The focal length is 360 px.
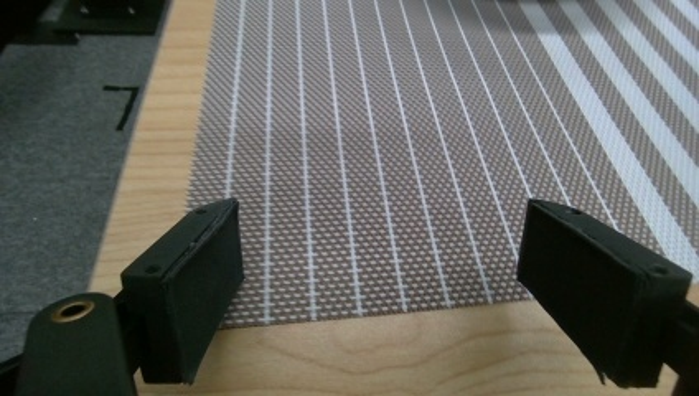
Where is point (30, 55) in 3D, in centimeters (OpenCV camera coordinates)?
(-89.9, -40.3, 100.1)

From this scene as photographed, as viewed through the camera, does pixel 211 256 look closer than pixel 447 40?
Yes

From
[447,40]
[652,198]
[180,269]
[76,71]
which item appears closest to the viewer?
[180,269]

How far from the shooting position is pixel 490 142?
13.6 centimetres

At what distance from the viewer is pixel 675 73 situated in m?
0.165

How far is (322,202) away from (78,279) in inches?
32.02

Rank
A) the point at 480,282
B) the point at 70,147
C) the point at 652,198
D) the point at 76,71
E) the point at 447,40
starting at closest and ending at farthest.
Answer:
1. the point at 480,282
2. the point at 652,198
3. the point at 447,40
4. the point at 70,147
5. the point at 76,71

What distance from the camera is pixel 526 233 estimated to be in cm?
8.8

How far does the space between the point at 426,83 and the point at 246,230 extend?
94 millimetres

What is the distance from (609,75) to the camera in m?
0.161

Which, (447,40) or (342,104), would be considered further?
(447,40)

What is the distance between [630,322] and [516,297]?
4.6cm

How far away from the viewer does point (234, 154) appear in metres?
0.125

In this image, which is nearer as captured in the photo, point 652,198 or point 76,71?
point 652,198

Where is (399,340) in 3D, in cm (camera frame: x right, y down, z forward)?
(1.4, 3.9, 9.8)

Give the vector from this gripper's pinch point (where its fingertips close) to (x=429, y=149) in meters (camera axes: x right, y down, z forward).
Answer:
(0.020, -0.026, 0.019)

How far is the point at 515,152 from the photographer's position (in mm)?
135

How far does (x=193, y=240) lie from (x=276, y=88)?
0.088 meters

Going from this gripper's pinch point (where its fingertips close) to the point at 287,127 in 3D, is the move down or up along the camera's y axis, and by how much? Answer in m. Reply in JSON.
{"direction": "up", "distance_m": 0.033}

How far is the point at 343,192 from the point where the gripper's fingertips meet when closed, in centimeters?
1.6

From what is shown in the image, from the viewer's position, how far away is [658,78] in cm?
16.3

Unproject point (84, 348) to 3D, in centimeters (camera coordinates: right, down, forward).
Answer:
(-3.8, 2.2, 5.1)

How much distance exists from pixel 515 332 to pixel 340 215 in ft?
0.202

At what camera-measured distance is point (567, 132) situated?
142 mm

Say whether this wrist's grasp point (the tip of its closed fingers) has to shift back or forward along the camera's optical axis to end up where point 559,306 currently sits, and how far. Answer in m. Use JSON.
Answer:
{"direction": "back", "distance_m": 0.036}

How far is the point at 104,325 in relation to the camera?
0.056 metres

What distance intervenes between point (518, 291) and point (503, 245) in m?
0.015
